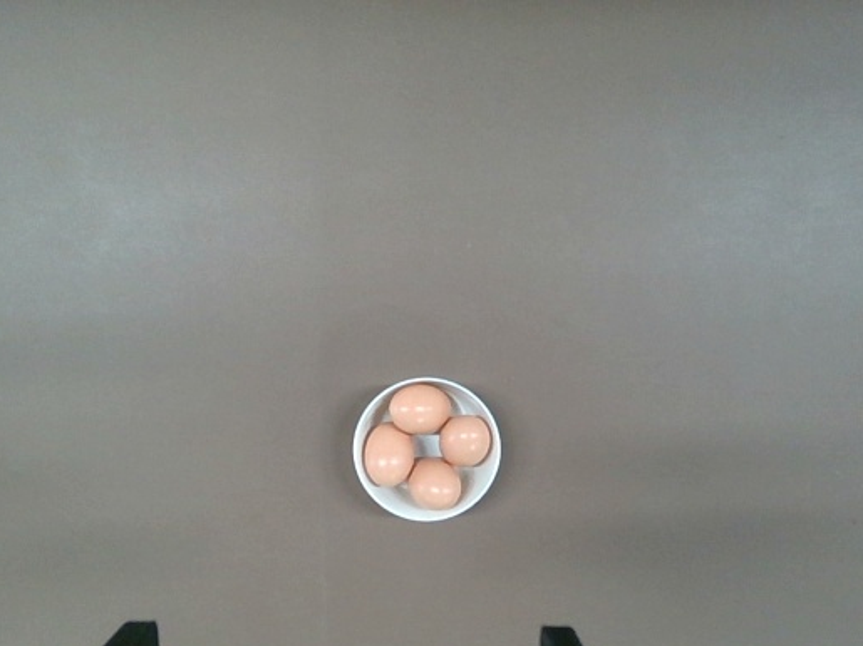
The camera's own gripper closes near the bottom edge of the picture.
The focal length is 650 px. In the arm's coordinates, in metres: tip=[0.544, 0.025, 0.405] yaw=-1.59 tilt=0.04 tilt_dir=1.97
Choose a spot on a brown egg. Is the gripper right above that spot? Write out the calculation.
Brown egg: at (418, 405)
Going straight down, the gripper lands at: (397, 418)
Error right in the image ≈ 0.017 m
Error up in the image ≈ 0.010 m
Image right, in the arm's axes = (cos(yaw), sin(yaw)) = (cos(-1.59), sin(-1.59)) = (-0.019, -1.000)
Image up, in the arm's axes = (-sin(yaw), cos(yaw)) = (1.000, -0.019)
Move = error right × image right + error up × image up = 0.017 × (-0.019, -1.000) + 0.010 × (1.000, -0.019) = (0.010, -0.017) m
Target = tip + move = (0.544, 0.025) + (0.010, -0.017) = (0.554, 0.008) m
Distance to move = √(0.010² + (-0.017)²) = 0.01972 m
Lined up (within 0.02 m)? 0.01972 < 0.02, so yes
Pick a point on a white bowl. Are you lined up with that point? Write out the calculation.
White bowl: at (478, 477)
Going straight down, the gripper lands at: (397, 418)
Error right in the image ≈ 0.066 m
Error up in the image ≈ -0.052 m
Image right, in the arm's axes = (cos(yaw), sin(yaw)) = (cos(-1.59), sin(-1.59)) = (-0.019, -1.000)
Image up, in the arm's axes = (-sin(yaw), cos(yaw)) = (1.000, -0.019)
Move = error right × image right + error up × image up = 0.066 × (-0.019, -1.000) + (-0.052) × (1.000, -0.019) = (-0.053, -0.065) m
Target = tip + move = (0.544, 0.025) + (-0.053, -0.065) = (0.491, -0.040) m
Distance to move = √((-0.053)² + (-0.065)²) = 0.084 m
Lined up (within 0.02 m)? 0.084 ≥ 0.02, so no
